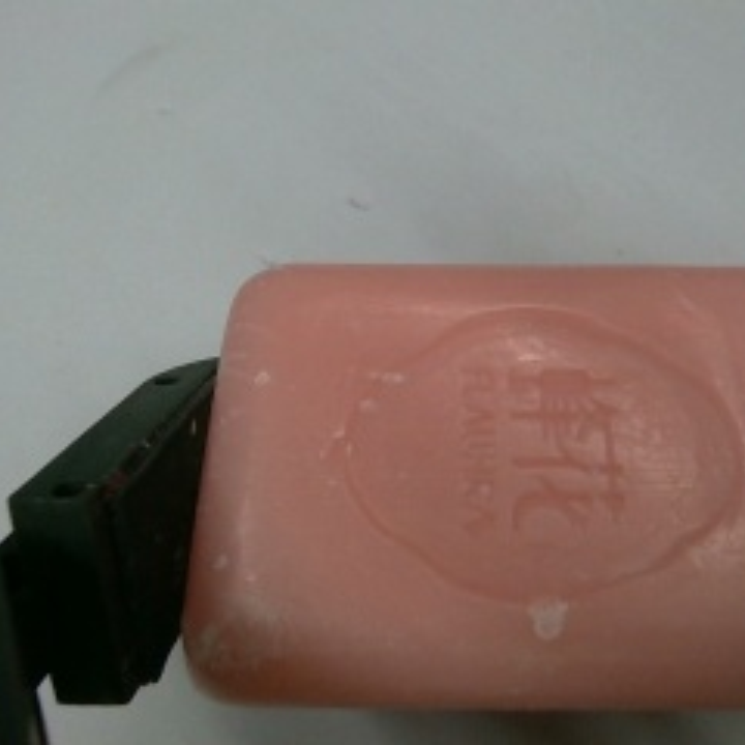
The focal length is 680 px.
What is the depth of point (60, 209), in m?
0.144
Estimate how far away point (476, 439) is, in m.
0.075
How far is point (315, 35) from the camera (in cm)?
16.5
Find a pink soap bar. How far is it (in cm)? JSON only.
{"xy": [532, 513], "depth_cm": 7.2}
